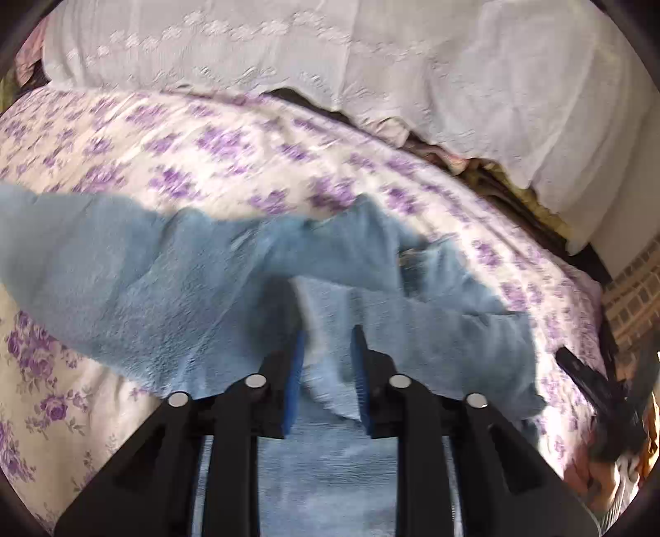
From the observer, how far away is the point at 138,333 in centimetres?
11.4

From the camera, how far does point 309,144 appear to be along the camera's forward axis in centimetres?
31.7

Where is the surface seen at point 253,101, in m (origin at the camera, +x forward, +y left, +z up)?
(0.342, 0.122, 0.282)

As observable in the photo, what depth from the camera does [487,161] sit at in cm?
42.6

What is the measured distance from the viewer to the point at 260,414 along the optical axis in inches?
2.61

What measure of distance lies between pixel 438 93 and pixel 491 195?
0.259 meters

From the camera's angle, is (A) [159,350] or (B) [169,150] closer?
(A) [159,350]

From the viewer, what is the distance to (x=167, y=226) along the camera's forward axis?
0.161 m

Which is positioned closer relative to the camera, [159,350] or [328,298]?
[159,350]

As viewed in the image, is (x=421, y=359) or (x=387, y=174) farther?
(x=387, y=174)

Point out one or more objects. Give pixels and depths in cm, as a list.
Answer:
- blue fleece garment [144, 289]: 12.9 cm

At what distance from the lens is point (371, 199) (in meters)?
0.247

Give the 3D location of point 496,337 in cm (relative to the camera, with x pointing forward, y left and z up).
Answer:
(20.7, -17.0, -6.7)

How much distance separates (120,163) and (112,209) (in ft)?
0.318

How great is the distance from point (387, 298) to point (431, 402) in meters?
0.133

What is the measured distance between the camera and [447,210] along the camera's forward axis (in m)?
0.328

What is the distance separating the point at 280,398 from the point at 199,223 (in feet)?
0.502

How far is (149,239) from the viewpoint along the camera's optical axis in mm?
150
